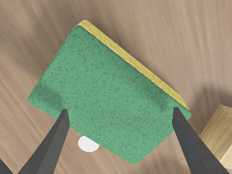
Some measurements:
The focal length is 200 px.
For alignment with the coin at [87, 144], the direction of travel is left.
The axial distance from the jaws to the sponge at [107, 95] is 0.9 centimeters.
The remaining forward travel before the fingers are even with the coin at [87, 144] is 4.3 centimeters.
